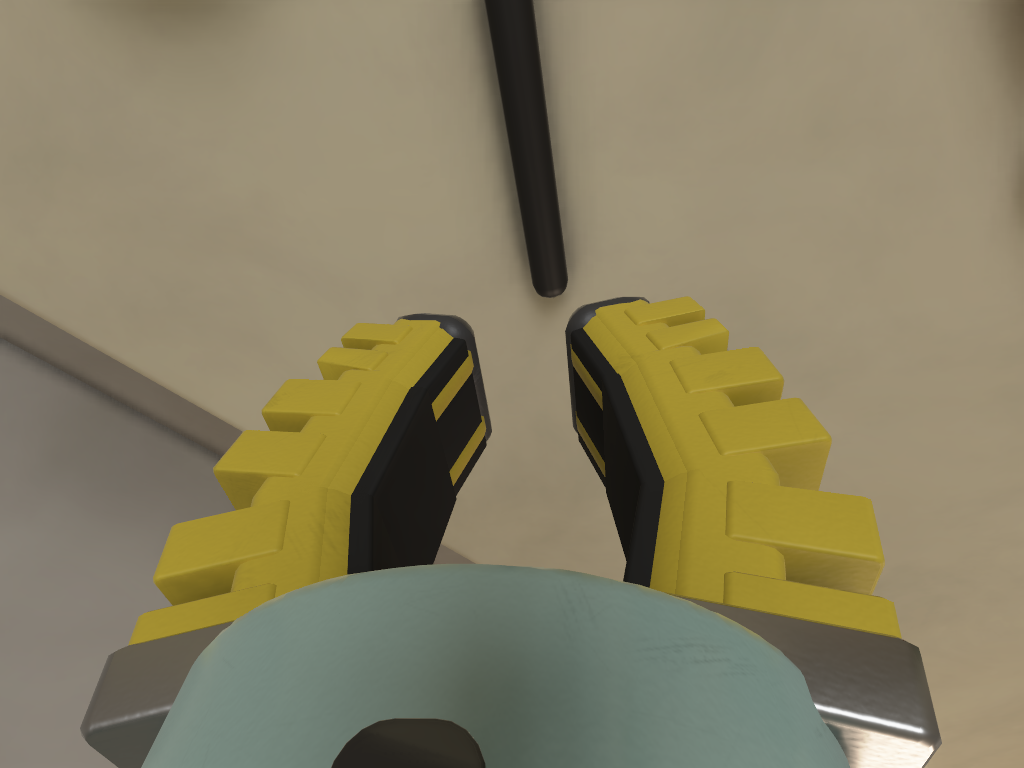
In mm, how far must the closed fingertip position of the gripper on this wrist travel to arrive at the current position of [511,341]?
211

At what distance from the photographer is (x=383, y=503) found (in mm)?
85

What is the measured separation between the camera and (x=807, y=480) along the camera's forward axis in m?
0.08

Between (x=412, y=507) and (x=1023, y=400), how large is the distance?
39.8cm

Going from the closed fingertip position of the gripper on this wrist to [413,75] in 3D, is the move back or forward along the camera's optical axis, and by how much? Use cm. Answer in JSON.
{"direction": "forward", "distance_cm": 12.5}

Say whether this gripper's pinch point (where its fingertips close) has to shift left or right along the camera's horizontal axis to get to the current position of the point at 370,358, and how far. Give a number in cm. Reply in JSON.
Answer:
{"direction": "left", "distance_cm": 2.8}

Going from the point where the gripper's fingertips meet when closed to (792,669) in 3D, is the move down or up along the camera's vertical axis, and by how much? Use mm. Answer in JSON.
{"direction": "down", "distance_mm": 21}

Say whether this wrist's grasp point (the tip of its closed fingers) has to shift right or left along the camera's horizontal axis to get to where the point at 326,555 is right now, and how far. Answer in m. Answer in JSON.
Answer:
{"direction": "left", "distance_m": 0.026}

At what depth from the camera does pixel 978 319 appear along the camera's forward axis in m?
0.31

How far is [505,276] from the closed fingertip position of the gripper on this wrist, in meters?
0.19

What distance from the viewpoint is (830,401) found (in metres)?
0.34

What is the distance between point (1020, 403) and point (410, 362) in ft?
1.29

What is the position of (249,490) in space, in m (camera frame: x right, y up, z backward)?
(-0.039, -0.016, -0.087)

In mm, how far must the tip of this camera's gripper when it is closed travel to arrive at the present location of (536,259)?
170

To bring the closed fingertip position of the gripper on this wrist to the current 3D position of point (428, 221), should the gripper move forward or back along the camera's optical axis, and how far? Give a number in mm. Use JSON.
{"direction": "forward", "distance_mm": 166}

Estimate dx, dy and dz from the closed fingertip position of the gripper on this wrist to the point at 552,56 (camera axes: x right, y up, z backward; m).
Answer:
(0.014, 0.137, -0.119)

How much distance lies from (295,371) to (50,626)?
1.11m

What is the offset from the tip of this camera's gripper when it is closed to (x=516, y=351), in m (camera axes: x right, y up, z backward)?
(0.000, 0.022, -0.213)

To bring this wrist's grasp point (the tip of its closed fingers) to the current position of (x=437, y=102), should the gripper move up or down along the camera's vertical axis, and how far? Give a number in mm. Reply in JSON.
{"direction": "up", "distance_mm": 124}

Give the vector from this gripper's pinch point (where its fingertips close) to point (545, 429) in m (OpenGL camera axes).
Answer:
(0.019, -0.026, -0.251)
